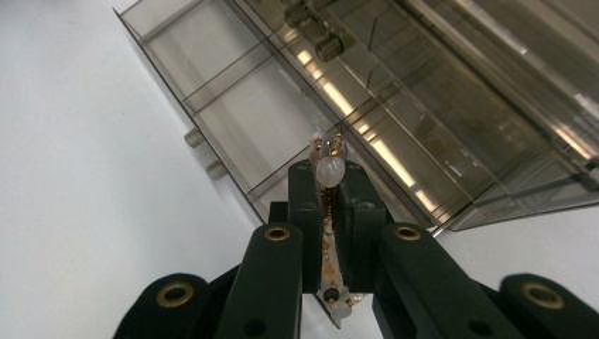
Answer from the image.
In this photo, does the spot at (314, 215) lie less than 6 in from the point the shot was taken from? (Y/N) Y
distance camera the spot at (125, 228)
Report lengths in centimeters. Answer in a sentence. The z-distance from the camera to the spot at (125, 228) is 18.6 cm.
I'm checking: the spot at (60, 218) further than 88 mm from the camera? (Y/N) Y
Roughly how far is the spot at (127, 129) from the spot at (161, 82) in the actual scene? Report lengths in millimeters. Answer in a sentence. Taking depth into account, the spot at (127, 129) and the spot at (161, 82) are 39 mm apart.
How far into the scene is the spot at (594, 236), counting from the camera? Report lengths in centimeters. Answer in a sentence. From the lens, the spot at (594, 236) is about 15.6 cm away.
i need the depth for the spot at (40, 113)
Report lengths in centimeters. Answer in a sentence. The camera is separated from the spot at (40, 113) by 21.5 cm.
